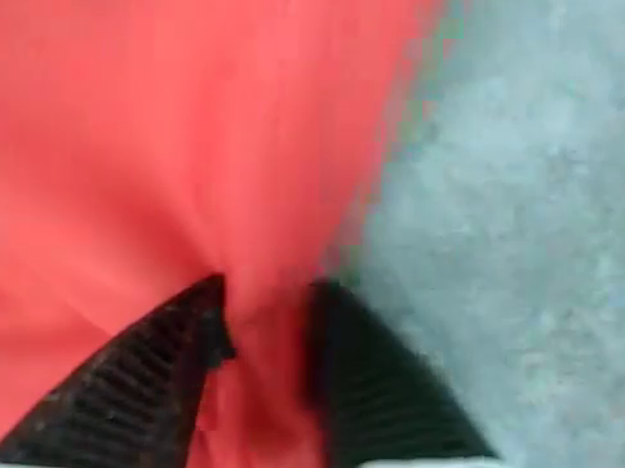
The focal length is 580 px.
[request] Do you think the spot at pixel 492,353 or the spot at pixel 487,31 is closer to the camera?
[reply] The spot at pixel 487,31
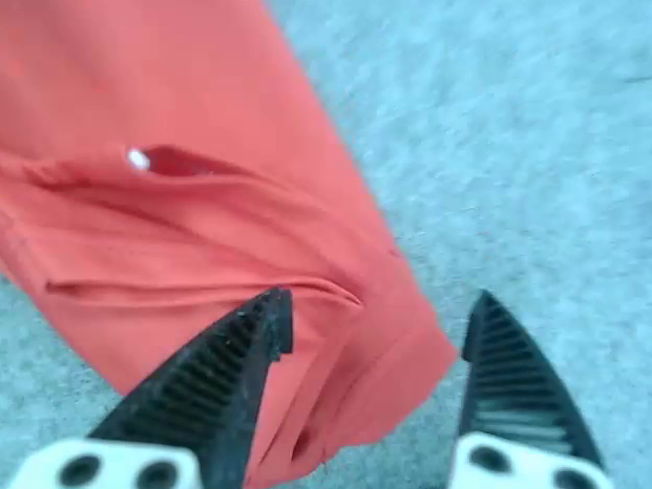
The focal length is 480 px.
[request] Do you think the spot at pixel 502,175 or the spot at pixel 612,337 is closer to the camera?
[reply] The spot at pixel 502,175
